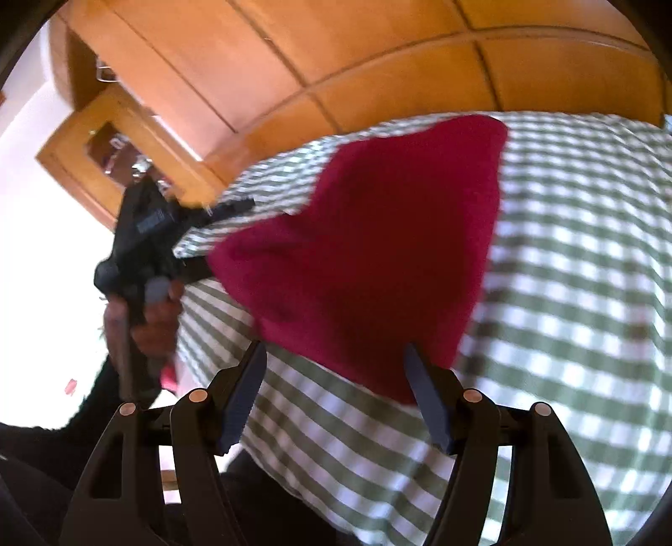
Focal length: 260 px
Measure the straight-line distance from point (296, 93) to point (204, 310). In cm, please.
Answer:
about 54.1 centimetres
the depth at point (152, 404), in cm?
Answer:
about 15.8 centimetres
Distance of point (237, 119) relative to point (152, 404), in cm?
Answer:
about 82.1 centimetres
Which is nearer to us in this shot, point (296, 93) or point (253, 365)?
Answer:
point (253, 365)
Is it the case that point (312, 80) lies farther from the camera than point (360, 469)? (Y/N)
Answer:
Y
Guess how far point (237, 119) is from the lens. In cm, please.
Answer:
about 67.1 centimetres
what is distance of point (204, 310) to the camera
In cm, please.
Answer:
about 44.6 centimetres
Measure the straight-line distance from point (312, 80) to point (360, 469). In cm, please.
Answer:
about 67.5 centimetres
